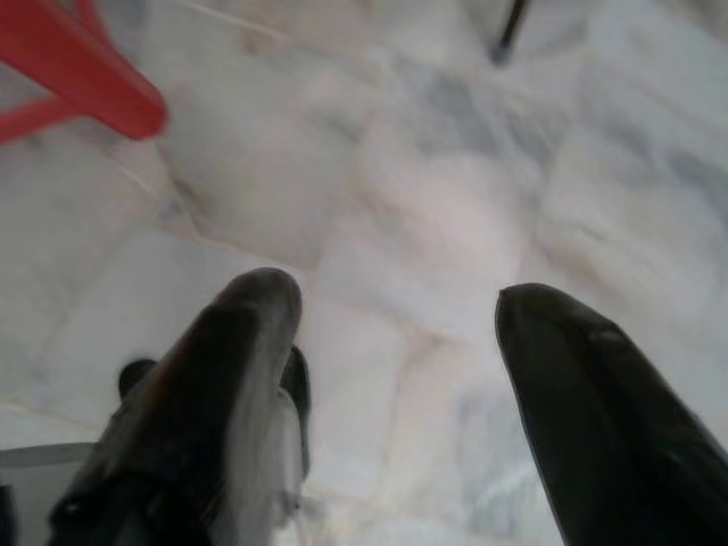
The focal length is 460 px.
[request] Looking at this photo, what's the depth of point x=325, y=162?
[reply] 25.4in
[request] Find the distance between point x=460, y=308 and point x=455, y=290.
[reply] 1.0in
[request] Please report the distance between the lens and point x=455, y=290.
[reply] 25.1in
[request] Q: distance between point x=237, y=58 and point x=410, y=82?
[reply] 10.0in
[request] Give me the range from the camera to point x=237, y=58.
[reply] 26.0in
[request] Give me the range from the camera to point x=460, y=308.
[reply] 25.0in
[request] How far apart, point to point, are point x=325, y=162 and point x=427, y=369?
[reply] 12.7in
